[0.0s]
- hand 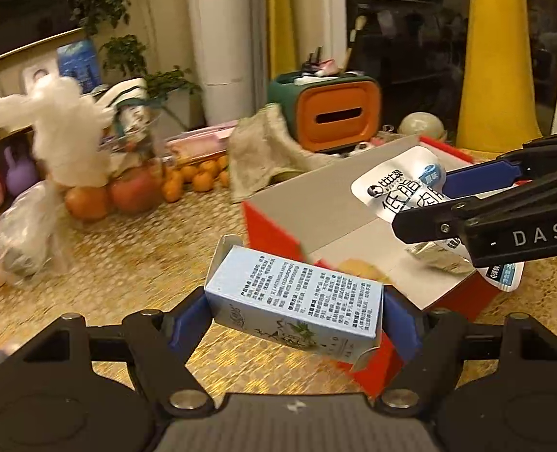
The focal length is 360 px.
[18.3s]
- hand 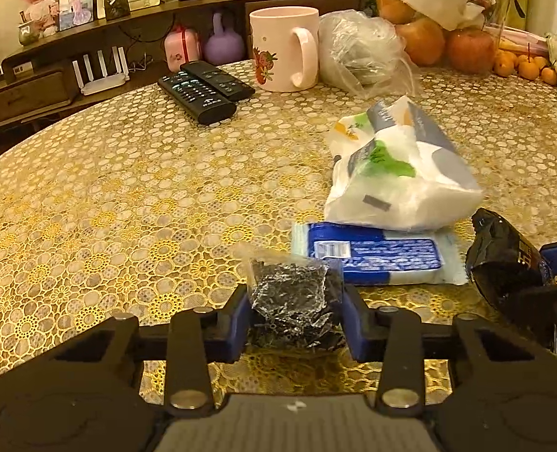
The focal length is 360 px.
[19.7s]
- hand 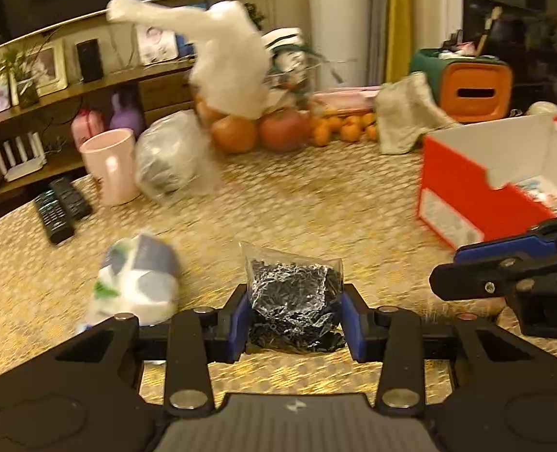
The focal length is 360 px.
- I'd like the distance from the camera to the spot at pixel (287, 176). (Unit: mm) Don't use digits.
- five hundred twenty-eight millimetres
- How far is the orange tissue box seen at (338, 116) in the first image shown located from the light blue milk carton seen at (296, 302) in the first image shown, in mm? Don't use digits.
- five hundred sixty-one millimetres
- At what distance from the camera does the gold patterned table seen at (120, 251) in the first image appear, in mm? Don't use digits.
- four hundred eighty-three millimetres
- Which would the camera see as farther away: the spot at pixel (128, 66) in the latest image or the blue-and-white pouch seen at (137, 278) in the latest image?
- the spot at pixel (128, 66) in the latest image
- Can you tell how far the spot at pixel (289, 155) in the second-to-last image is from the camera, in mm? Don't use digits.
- two hundred ninety-seven millimetres
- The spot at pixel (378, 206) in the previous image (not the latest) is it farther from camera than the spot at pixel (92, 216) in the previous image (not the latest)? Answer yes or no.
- no
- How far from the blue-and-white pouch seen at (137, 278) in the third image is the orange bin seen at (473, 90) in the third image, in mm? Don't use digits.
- six hundred forty-nine millimetres
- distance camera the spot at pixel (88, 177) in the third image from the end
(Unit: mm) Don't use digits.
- four hundred eighty-six millimetres
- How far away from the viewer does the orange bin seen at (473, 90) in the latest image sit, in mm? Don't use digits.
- five hundred eighty-four millimetres
